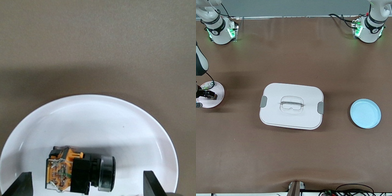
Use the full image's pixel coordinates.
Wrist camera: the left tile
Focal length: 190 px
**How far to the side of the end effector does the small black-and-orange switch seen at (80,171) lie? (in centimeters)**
0.8 cm left

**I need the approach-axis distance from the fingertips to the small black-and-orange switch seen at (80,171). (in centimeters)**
about 1.6 cm

